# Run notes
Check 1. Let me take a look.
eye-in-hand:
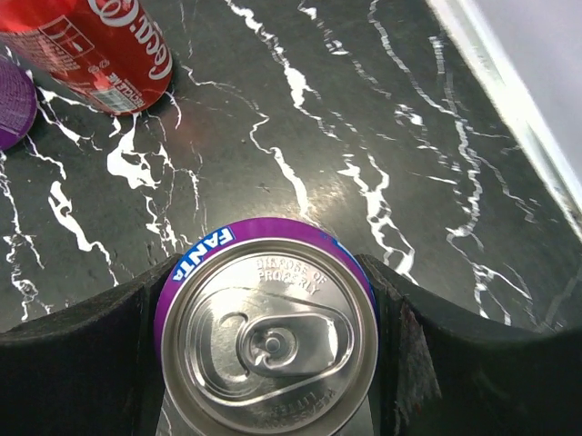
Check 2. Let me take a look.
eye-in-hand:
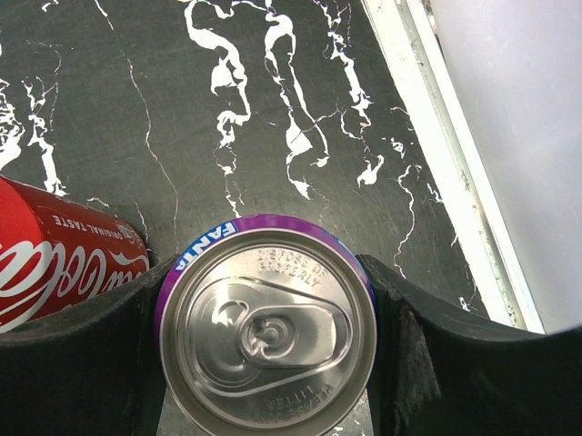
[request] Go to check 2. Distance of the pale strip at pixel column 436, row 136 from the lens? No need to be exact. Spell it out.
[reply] two hundred thirty millimetres
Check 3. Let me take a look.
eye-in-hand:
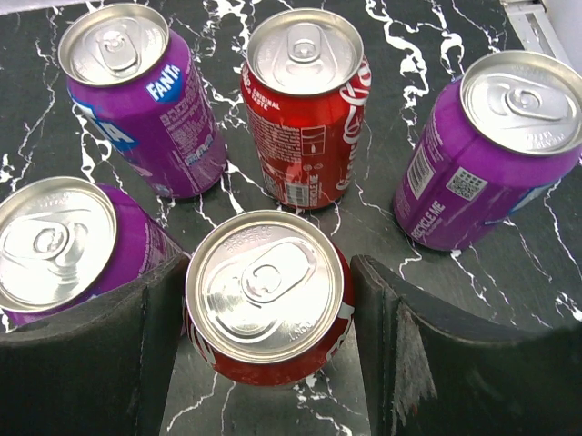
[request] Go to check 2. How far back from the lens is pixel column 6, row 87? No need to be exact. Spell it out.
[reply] two hundred thirteen millimetres
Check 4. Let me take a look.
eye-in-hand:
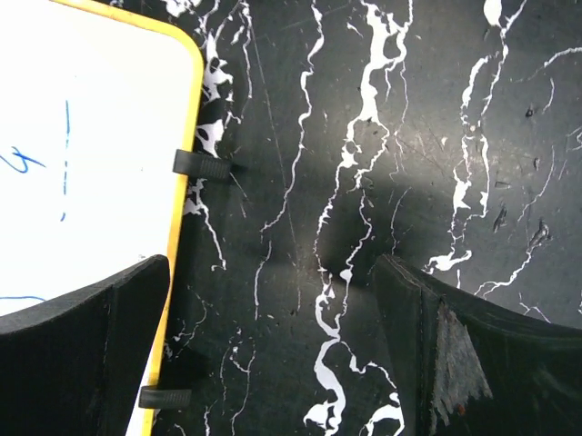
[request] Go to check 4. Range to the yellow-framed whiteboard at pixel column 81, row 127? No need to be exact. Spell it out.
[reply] one hundred eighty-six millimetres
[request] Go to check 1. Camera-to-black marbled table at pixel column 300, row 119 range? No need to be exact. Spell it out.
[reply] two hundred forty-two millimetres
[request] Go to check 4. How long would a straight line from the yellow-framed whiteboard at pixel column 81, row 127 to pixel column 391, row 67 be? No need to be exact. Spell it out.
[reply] one hundred seventy millimetres
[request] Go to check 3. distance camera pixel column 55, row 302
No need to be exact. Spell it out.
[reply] one hundred twenty-six millimetres
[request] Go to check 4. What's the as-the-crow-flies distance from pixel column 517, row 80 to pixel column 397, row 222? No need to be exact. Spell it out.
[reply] ninety-six millimetres
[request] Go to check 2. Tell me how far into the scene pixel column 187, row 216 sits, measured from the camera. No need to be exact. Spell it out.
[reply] two hundred eight millimetres
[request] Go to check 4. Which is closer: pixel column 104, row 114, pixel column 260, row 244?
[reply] pixel column 104, row 114
